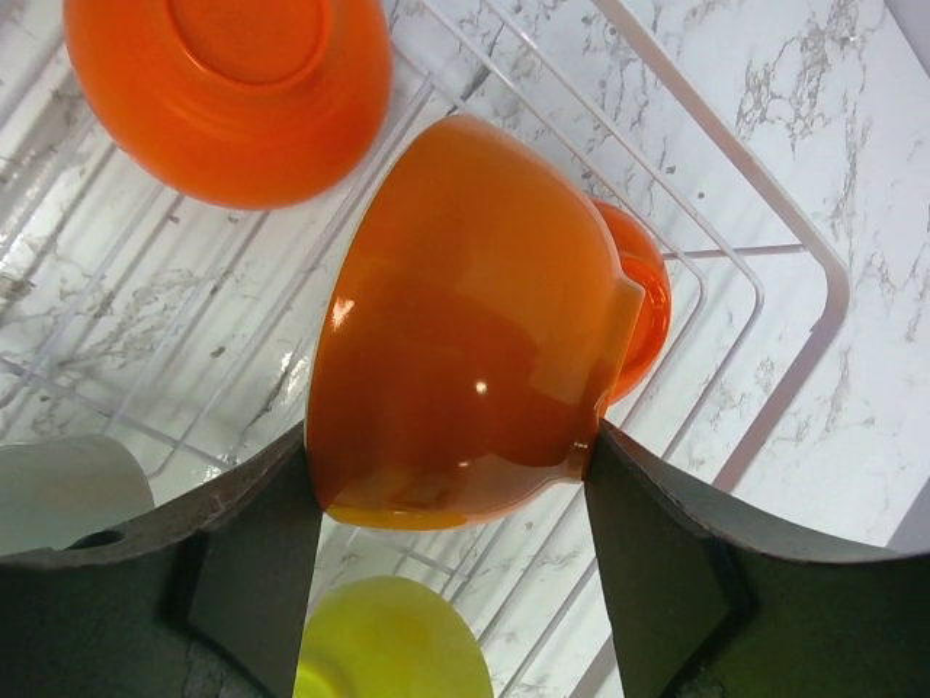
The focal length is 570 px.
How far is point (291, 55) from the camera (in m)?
0.173
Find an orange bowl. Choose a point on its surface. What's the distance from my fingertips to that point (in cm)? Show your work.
Where the fingertips would meet: pixel (455, 429), depth ≈ 14.9 cm
Orange bowl: pixel (250, 102), depth ≈ 17.3 cm
Forward = object depth - fingertip depth = 17.3 - 14.9 = 2.4 cm
Right of the fingertips ≈ -6.3 cm
Down from the fingertips ≈ -9.7 cm
Straight-line distance = √(forward² + right² + down²) = √(2.4² + (-6.3)² + (-9.7)²) = 11.8 cm
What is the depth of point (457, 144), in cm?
12.4
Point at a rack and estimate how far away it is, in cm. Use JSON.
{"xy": [163, 313], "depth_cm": 24.4}
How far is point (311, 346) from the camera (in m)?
0.271
